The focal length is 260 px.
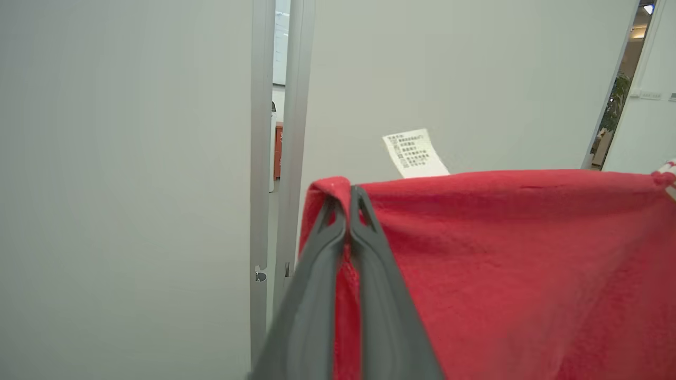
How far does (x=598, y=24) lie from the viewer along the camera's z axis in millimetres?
580

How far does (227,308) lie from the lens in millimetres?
485

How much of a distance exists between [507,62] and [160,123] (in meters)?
0.692

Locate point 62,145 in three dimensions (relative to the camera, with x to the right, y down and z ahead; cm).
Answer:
(-35.3, -4.8, 31.3)

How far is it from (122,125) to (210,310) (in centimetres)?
34.5

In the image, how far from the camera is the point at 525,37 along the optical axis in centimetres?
56.6

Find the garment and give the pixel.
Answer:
[528, 264]

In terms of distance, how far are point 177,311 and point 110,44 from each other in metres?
0.423

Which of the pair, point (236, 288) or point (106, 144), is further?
point (236, 288)

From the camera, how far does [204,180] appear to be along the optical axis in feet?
1.308

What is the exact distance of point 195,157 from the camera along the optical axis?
0.383 metres

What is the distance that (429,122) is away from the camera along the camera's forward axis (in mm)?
538

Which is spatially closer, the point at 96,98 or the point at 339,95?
the point at 96,98

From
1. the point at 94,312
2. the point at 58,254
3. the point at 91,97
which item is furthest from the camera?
the point at 94,312

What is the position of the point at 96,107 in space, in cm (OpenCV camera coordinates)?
(-31.0, -9.7, 31.7)

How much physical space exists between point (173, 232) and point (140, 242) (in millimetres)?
47

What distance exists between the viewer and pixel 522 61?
0.585 m

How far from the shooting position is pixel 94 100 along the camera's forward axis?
0.314 meters
